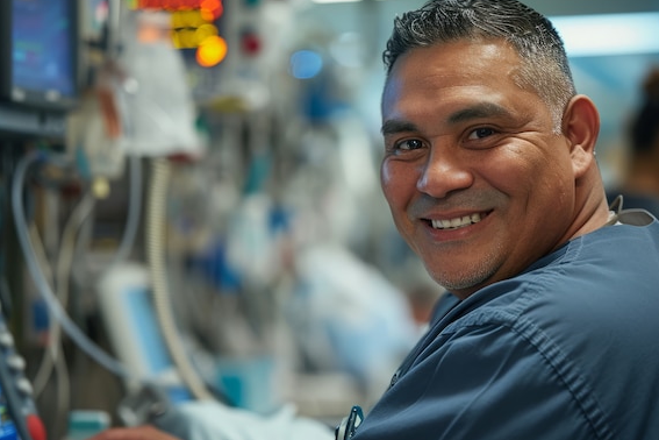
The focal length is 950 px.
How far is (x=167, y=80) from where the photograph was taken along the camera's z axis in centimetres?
277

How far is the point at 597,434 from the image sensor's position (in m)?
1.20

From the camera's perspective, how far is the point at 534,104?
149cm

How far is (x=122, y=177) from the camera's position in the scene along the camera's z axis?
3.24 metres

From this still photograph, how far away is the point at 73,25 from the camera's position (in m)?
2.28

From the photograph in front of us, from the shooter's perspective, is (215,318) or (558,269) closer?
(558,269)

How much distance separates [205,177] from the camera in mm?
4354

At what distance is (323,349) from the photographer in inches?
211

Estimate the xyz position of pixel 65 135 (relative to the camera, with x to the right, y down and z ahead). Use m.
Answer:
(-0.64, -0.20, 2.28)

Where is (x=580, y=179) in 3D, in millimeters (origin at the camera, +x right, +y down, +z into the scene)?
(413, -66, 1562)

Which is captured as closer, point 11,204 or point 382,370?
point 11,204

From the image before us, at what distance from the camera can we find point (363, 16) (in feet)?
26.1

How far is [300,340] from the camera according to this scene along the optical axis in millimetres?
5429

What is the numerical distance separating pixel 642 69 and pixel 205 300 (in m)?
5.10

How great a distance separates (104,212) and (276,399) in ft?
3.49

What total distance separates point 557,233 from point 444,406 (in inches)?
16.8

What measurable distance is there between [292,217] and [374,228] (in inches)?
82.2

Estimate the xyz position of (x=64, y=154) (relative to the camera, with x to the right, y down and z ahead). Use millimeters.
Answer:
(-688, -171, 2460)

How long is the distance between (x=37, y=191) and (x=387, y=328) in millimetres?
2870

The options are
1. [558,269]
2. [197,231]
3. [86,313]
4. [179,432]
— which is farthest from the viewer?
[197,231]

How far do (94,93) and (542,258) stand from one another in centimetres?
152

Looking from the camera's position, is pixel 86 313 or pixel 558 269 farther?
pixel 86 313

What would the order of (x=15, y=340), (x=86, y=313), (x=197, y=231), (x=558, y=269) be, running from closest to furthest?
1. (x=558, y=269)
2. (x=15, y=340)
3. (x=86, y=313)
4. (x=197, y=231)
